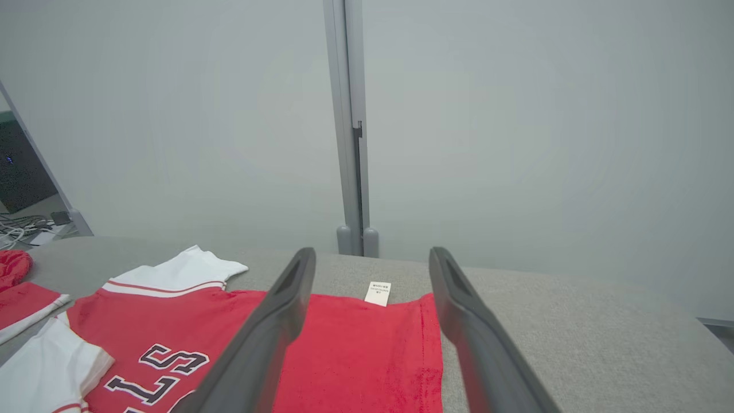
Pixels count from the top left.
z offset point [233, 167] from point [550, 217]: 13 centimeters
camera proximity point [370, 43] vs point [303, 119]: point [370, 43]
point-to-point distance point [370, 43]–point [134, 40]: 53 centimeters
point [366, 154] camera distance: 63 centimeters
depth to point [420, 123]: 57 centimeters
